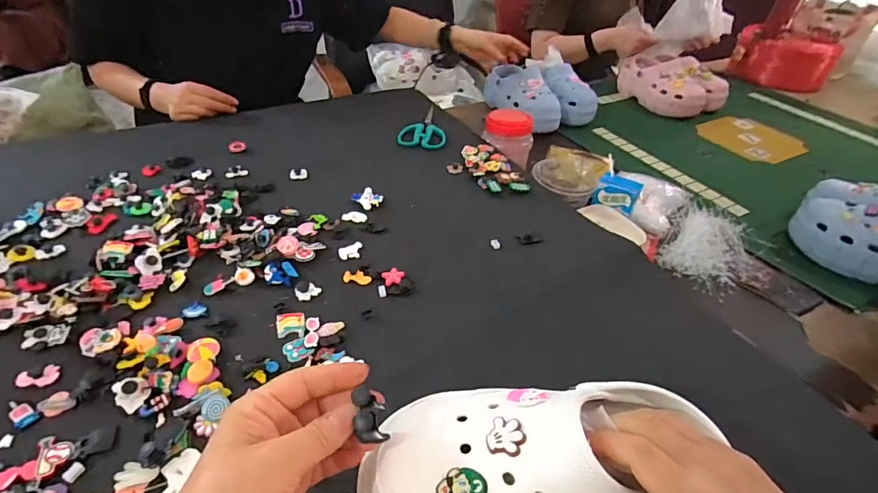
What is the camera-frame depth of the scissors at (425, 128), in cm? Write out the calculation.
Edges: (396, 138), (447, 138)
Real size across the view ≈ 9.5 cm
Apparent size = 447 − 396 = 51 px
Focal length ≈ 450 px
Distance from the camera = focal length × real size ÷ apparent size = 450 × 9.5 ÷ 51 = 83.8 cm
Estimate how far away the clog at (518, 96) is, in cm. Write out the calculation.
Edges: (484, 98), (557, 98)
Real size across the view ≈ 19.2 cm
Apparent size = 557 − 484 = 73 px
Distance from the camera = focal length × real size ÷ apparent size = 450 × 19.2 ÷ 73 = 118.4 cm
